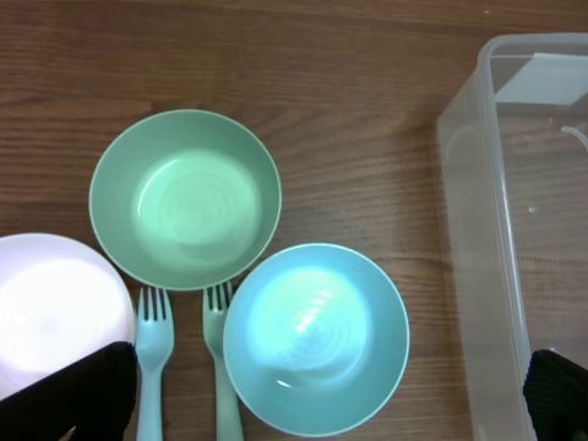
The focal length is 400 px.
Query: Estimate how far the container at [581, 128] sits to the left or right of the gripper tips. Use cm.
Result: right: 23.3 cm
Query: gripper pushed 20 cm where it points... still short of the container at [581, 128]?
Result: yes
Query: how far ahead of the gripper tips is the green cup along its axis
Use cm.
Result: 21.1 cm
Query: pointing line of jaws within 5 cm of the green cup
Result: no
